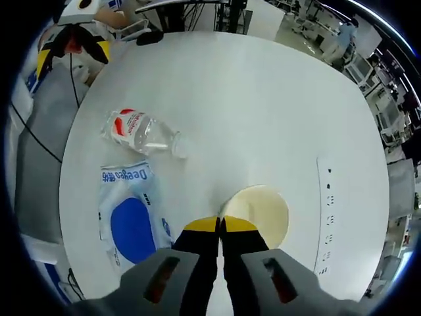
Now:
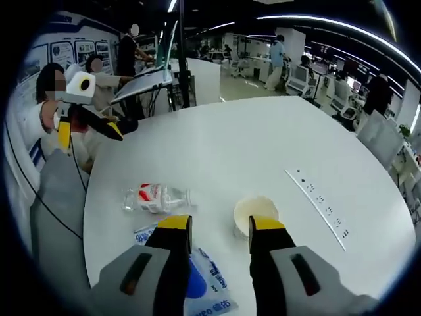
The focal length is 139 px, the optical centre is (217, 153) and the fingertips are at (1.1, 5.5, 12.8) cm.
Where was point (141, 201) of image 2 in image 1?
[114, 133]
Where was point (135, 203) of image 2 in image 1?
[108, 133]
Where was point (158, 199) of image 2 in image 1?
[133, 136]
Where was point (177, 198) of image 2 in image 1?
[164, 142]
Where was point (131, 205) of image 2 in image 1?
[105, 133]
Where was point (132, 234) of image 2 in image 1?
[100, 170]
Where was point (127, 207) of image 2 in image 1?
[104, 133]
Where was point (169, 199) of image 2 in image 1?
[152, 140]
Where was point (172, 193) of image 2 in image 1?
[160, 133]
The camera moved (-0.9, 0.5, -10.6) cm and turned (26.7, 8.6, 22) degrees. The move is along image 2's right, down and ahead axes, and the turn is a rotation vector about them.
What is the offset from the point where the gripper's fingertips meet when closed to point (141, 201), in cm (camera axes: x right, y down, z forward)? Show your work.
Same point in image 1: (114, 133)
Lens distortion: too large to triangulate
Depth by eye: about 21.9 cm
Right of the camera: about -14.0 cm
Down from the camera: about 8.9 cm
From the fingertips = (right, down, depth) - fingertips = (-14.0, 8.9, 21.9) - (1.1, 5.5, 12.8) = (-15.1, 3.4, 9.1) cm
Between the fingers? no
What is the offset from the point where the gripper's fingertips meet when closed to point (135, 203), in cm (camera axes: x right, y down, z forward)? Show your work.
Same point in image 1: (108, 133)
Lens distortion: too large to triangulate
Depth by eye: about 22.3 cm
Right of the camera: about -16.0 cm
Down from the camera: about 9.8 cm
From the fingertips = (right, down, depth) - fingertips = (-16.0, 9.8, 22.3) - (1.1, 5.5, 12.8) = (-17.1, 4.3, 9.5) cm
Between the fingers? no
